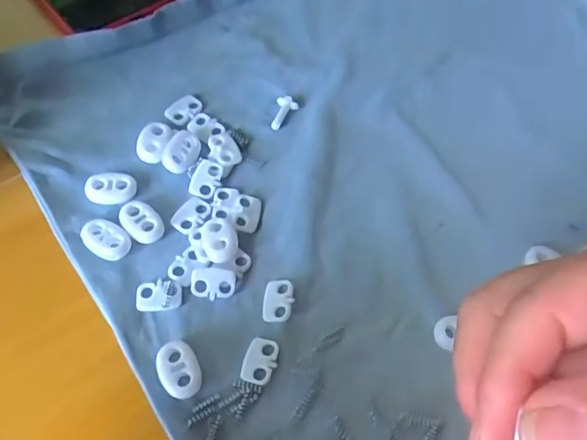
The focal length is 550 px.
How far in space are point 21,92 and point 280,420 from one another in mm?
204

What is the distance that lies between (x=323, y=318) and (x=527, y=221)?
4.43 inches

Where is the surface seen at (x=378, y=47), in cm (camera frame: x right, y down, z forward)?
(4.9, -10.0, 32.1)

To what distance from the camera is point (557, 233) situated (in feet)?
0.847

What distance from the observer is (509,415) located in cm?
14.1

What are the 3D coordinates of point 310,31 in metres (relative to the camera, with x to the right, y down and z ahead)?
(0.010, -0.109, 0.319)

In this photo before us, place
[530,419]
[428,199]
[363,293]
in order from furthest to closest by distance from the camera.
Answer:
[428,199] → [363,293] → [530,419]

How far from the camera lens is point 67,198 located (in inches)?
9.90

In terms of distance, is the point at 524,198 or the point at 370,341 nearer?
the point at 370,341

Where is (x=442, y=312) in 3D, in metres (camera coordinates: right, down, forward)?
(0.063, 0.039, 0.233)

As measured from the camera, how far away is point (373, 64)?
30.9 centimetres

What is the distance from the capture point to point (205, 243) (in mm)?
239

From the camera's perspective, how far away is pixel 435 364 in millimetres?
223

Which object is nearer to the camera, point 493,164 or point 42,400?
point 42,400

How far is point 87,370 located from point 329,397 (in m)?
0.096

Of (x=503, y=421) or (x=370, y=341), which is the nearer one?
(x=503, y=421)

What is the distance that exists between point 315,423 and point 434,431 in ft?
0.149

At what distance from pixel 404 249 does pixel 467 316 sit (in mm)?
83

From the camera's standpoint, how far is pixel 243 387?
0.214 meters

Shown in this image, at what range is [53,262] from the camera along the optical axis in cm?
23.7

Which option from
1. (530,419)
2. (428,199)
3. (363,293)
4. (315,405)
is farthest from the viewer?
(428,199)

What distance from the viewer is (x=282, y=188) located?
25.9 cm

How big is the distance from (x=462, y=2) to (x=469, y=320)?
0.235m
